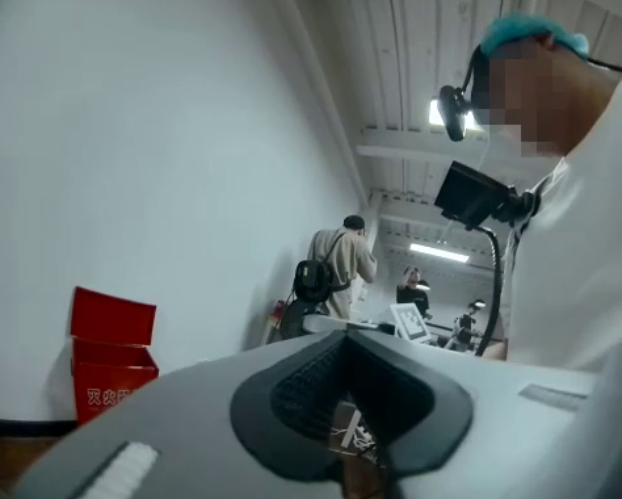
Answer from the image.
camera range to the point at x=344, y=311	1063 millimetres
the point at x=293, y=310 z-depth	998 millimetres
deeper object, the point at x=337, y=252 vs the point at x=403, y=318	the point at x=337, y=252
the point at x=337, y=289 distance to camera	1042 millimetres
depth to the point at x=366, y=267	1096 millimetres
